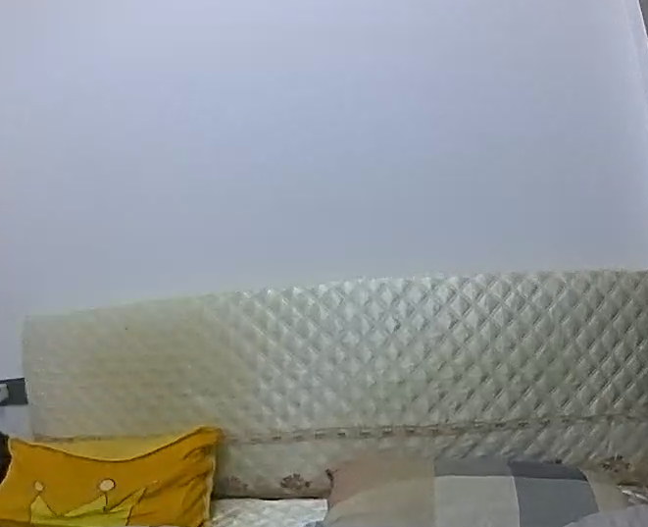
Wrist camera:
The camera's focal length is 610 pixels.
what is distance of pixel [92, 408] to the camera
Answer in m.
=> Estimated at 1.525 m.
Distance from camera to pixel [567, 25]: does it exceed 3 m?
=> no
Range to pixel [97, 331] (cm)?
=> Pixel [97, 331] sits about 154.9 cm away.
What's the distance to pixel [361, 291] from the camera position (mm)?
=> Approximately 1458 mm.
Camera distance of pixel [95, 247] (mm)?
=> I'd estimate 1639 mm.
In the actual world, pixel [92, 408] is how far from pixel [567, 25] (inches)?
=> About 66.2 in.
